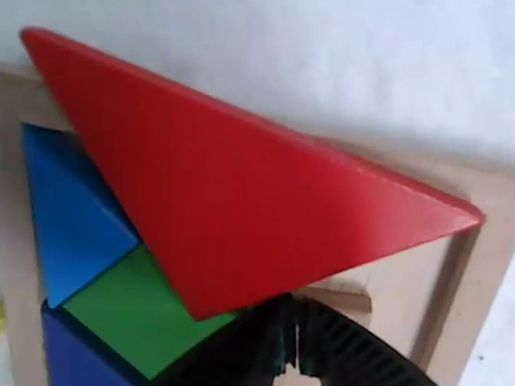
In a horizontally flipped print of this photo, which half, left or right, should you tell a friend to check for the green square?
right
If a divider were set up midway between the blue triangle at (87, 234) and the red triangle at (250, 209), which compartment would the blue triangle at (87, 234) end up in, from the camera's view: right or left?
left
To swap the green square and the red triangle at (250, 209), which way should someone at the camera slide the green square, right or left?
right
